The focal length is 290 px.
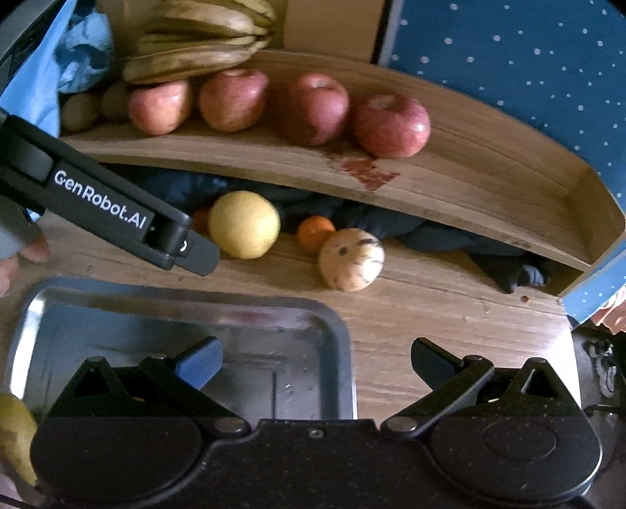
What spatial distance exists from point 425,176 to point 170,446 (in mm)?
263

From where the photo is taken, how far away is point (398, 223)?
251 millimetres

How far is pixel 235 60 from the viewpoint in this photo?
0.635 feet

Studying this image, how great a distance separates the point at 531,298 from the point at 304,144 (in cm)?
29.0

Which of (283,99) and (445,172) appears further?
(445,172)

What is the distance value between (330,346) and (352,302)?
0.157 feet

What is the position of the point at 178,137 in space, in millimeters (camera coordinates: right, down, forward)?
(-132, -125, 236)

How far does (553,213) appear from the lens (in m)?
0.25

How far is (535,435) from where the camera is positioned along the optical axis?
0.04 meters

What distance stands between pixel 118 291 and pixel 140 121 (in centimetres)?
15.4

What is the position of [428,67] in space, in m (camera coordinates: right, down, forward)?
(0.107, -0.196, 0.219)

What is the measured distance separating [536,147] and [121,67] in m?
0.48

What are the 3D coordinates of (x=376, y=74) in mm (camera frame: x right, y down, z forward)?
(55, -184, 228)

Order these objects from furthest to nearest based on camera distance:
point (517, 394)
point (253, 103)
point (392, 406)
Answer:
1. point (253, 103)
2. point (392, 406)
3. point (517, 394)

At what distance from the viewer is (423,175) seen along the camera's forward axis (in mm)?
244

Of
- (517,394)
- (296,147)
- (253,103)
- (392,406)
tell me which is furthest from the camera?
(296,147)

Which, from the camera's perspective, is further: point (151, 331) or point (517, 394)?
point (151, 331)

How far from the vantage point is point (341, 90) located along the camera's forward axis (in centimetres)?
21.6

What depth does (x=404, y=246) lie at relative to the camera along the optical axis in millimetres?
282

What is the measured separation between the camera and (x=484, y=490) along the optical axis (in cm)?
3.3

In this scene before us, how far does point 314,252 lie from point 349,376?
10.9 cm

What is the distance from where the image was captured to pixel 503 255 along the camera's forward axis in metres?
0.26
